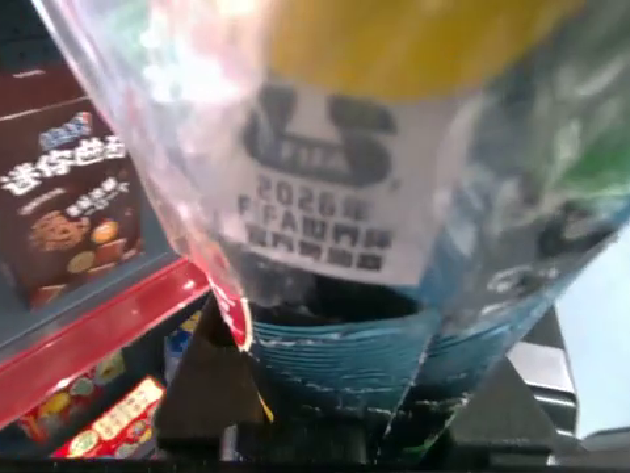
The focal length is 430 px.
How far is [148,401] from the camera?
55.6 cm

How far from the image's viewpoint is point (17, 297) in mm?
270

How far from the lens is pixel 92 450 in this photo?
19.82 inches

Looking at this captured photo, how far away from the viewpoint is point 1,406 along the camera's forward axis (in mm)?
253

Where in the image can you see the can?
(372, 197)

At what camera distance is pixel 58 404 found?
55.1 cm

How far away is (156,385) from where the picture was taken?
0.58m
